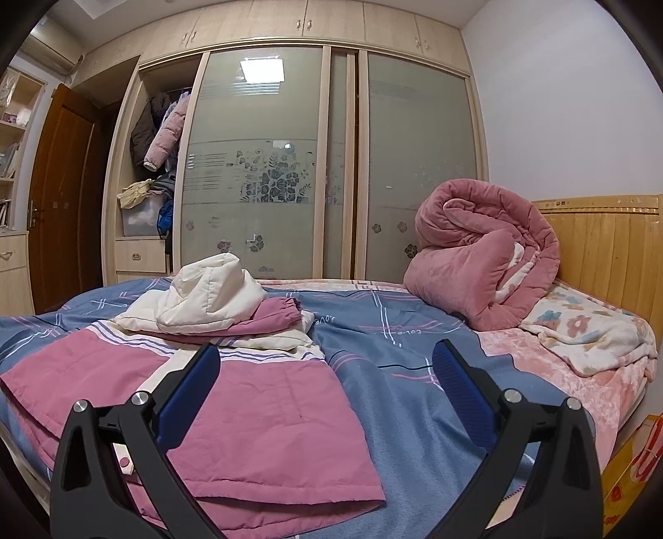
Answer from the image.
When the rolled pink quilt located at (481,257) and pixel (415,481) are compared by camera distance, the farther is the rolled pink quilt located at (481,257).
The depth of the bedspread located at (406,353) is 18.3in.
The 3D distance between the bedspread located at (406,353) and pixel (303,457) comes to 12.7in.
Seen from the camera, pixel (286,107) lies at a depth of 45.9in.
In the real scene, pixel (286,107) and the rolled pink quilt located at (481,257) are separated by 47.0in, point to point.
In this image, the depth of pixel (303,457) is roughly 7.7in.
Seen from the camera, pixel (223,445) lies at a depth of 7.8in.
